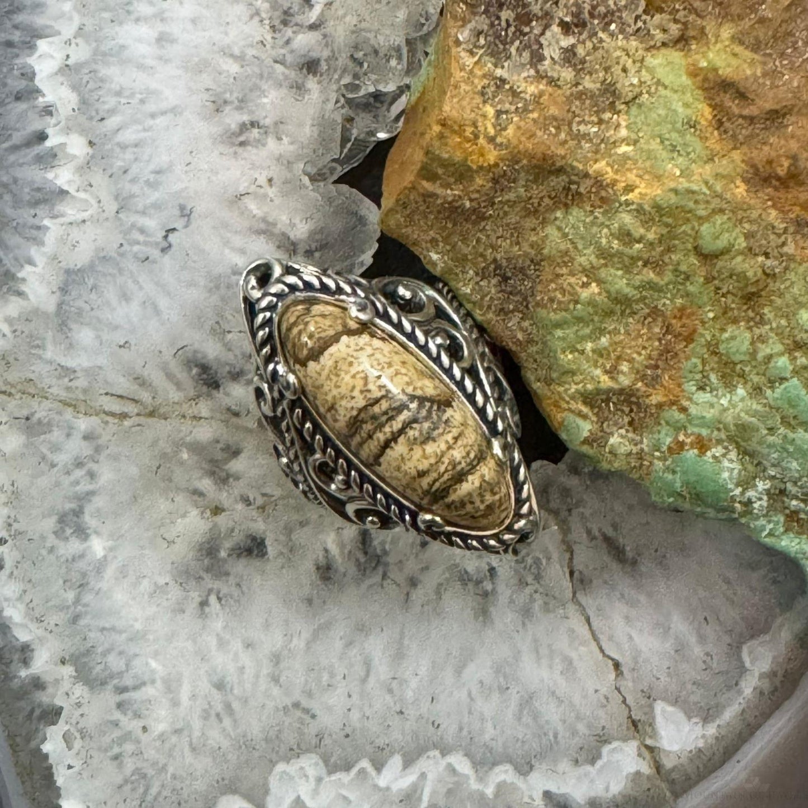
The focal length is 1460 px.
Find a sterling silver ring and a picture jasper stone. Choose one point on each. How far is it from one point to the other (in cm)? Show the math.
Sterling silver ring: at (388, 404), depth ≈ 10.2 cm
Picture jasper stone: at (397, 415), depth ≈ 10.2 cm
Offset across the image ≈ 0.1 cm
Depth offset = 10.2 − 10.2 = 0.0 cm
Total distance = √(offset across the image² + depth offset²) = √(0.1² + 0.0²) = 0.1 cm
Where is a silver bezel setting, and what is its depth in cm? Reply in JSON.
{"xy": [415, 334], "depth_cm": 10.5}
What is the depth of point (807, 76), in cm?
9.8
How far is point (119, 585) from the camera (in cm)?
11.3
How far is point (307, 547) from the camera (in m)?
0.116
